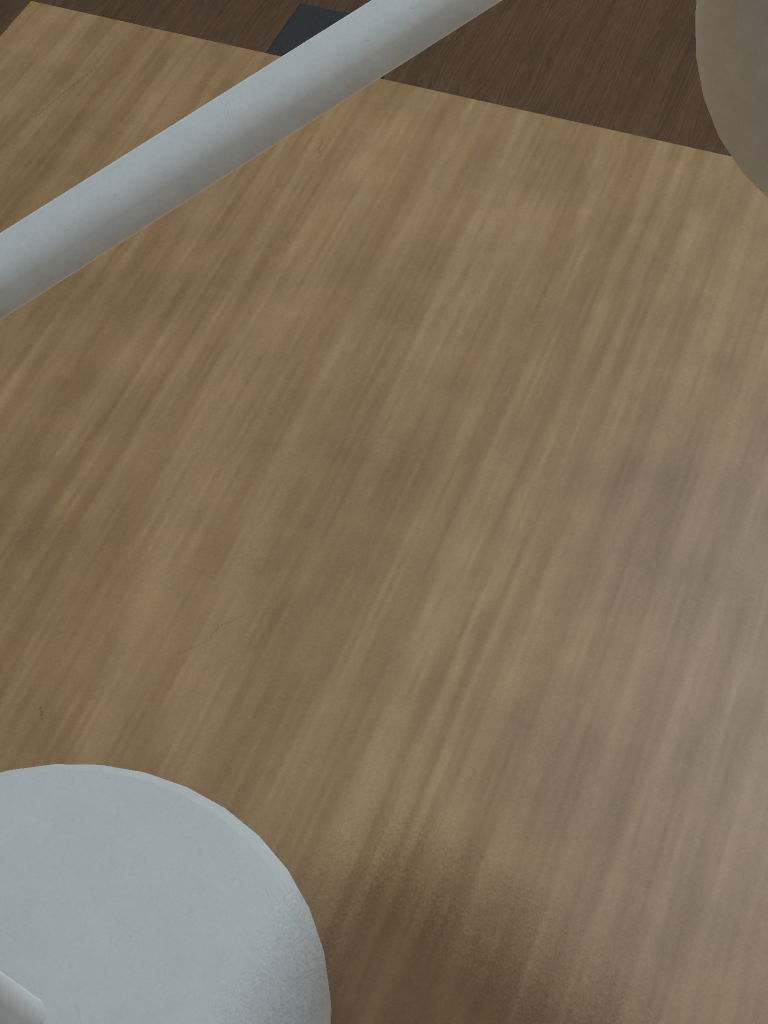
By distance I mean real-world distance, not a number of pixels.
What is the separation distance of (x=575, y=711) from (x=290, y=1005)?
137mm

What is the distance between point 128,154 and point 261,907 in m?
0.259

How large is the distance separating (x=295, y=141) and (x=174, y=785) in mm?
324

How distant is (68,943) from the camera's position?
473mm

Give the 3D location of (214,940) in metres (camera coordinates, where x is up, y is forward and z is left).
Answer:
(-0.119, 0.473, 0.047)

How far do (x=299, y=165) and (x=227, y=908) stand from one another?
34.9 centimetres

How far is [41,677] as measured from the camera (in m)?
0.551

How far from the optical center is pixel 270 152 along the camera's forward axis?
72.1cm

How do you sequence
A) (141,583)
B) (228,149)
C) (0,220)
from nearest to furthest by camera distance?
(228,149) → (141,583) → (0,220)

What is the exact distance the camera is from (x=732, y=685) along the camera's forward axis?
0.547 m

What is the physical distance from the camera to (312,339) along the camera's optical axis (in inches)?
25.55

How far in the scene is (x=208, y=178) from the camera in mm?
287

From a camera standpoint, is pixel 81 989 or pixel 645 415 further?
pixel 645 415

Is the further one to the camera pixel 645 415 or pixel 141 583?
pixel 645 415

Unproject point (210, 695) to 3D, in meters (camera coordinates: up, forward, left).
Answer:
(-0.059, 0.546, 0.056)

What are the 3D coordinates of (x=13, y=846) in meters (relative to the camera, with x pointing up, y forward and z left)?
(-0.097, 0.492, 0.107)

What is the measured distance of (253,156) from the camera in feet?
0.954

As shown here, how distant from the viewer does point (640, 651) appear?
1.824ft

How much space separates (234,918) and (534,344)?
0.869 ft

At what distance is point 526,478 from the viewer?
0.604m

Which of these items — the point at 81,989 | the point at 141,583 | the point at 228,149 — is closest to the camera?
the point at 228,149
